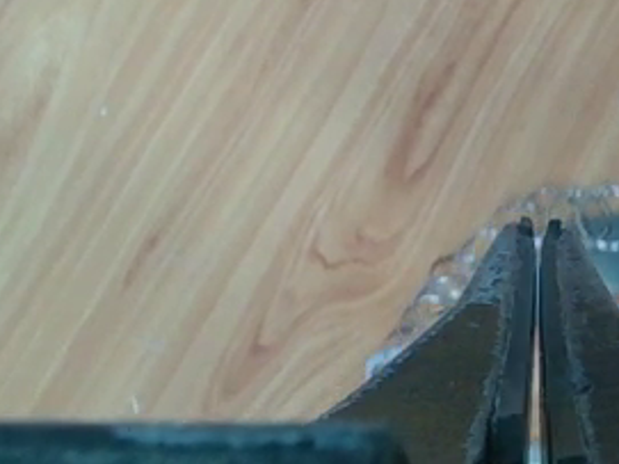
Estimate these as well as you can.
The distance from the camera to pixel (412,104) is 378 millimetres.
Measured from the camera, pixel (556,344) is 98 millimetres away.
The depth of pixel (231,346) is 399 millimetres.
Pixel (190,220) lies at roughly 420 millimetres from the camera.
